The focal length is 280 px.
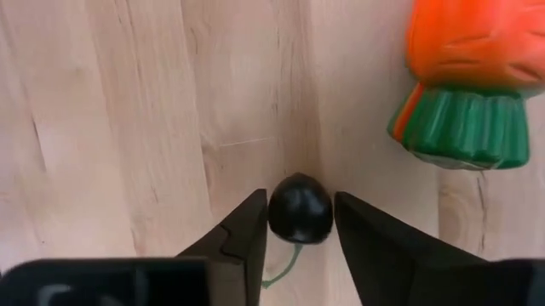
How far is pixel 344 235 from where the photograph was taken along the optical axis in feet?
0.312

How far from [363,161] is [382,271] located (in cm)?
4.6

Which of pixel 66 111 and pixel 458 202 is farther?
pixel 66 111

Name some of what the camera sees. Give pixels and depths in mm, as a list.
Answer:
- tiny dark berry (300, 204): 102 mm

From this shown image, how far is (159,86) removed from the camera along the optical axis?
0.404 feet

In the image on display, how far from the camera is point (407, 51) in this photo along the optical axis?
81mm

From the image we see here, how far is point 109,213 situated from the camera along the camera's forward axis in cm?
14.3

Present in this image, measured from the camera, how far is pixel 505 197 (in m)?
0.098

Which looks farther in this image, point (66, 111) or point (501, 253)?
point (66, 111)

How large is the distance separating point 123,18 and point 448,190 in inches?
6.03

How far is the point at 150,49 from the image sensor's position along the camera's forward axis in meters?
0.121

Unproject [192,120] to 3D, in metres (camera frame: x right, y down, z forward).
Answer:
(-0.034, -0.015, 0.122)

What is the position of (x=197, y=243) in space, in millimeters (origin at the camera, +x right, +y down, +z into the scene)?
(-17, 21, 64)

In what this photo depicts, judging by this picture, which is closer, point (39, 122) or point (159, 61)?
point (159, 61)

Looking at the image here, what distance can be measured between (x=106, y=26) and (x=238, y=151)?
8.4 cm

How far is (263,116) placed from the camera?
0.114 m

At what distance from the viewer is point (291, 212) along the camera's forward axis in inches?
4.05

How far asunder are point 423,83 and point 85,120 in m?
0.148
